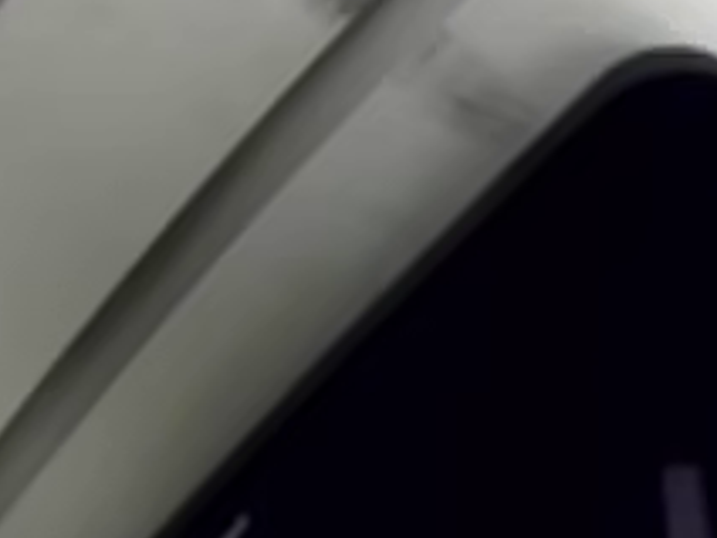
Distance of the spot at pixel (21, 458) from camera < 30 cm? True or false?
true
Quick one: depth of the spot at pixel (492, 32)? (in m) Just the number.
0.173
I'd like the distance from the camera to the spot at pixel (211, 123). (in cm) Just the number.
18.4
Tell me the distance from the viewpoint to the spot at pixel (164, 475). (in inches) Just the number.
7.9
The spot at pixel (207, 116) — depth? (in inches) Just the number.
7.2
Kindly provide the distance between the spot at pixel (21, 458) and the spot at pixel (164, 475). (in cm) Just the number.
2.8
